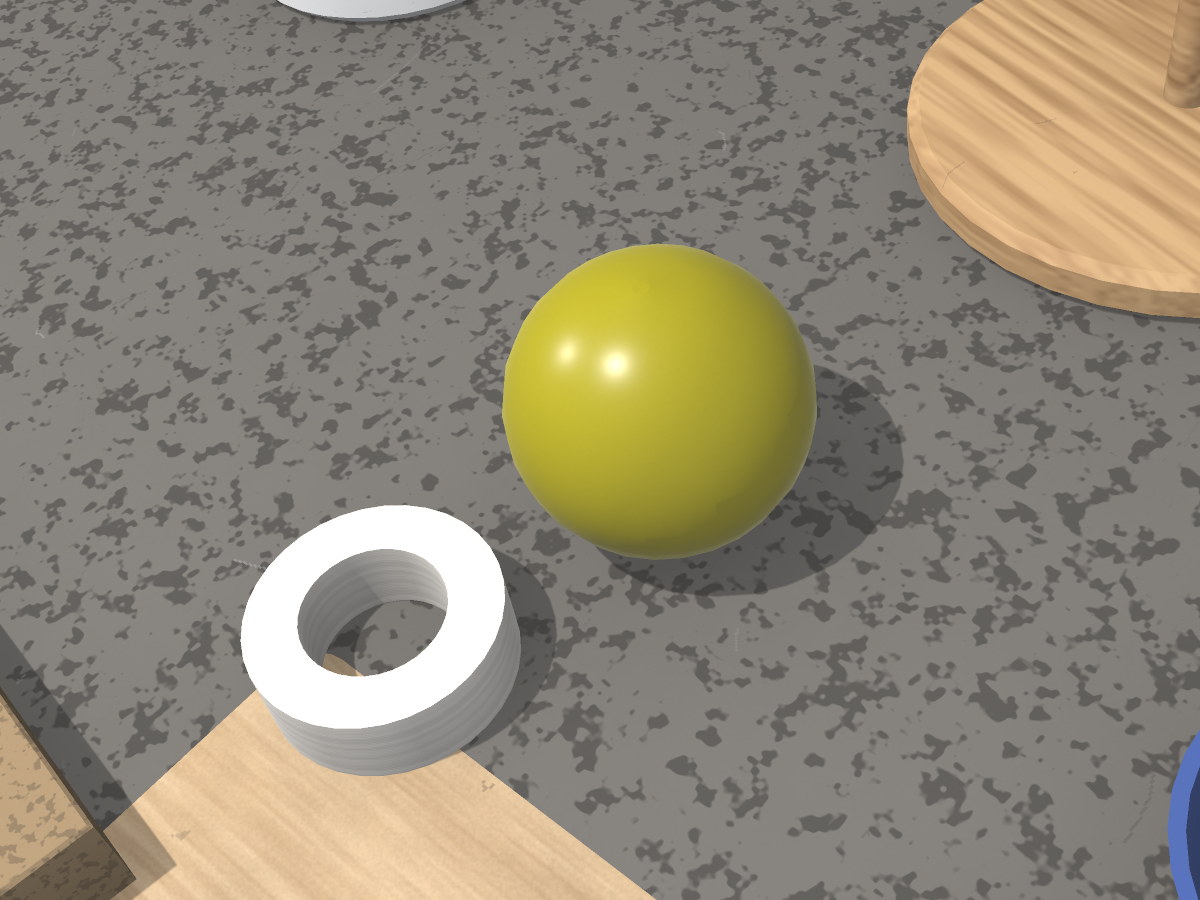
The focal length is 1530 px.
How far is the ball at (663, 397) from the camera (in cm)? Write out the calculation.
Actual size ≈ 6.4 cm
Edge pixels: (548, 513), (770, 291)
Size in pixels = sqrt((770 - 548)^2 + (513 - 291)^2) = 314 px
Depth = focal length * actual size / size in pixels = 1530 * 6.4 / 314 = 31.2 cm
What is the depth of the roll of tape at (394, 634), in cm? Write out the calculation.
Actual size ≈ 5.4 cm
Edge pixels: (263, 700), (503, 580)
Size in pixels = sqrt((503 - 263)^2 + (700 - 580)^2) = 268 px
Depth = focal length * actual size / size in pixels = 1530 * 5.4 / 268 = 30.8 cm
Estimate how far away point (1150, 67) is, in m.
0.408
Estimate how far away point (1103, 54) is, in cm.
41.4
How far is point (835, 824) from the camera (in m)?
0.295
